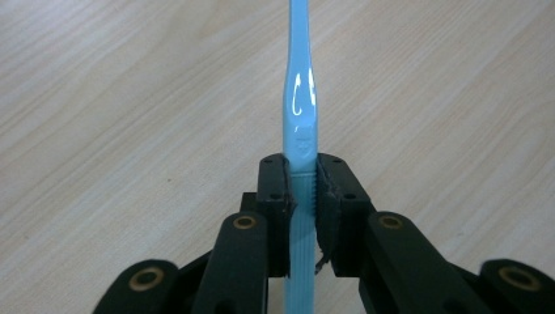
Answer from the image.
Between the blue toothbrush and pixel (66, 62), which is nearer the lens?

the blue toothbrush

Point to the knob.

no knob visible

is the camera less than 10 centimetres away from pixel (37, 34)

nope

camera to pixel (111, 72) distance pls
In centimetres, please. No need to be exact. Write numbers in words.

sixteen centimetres

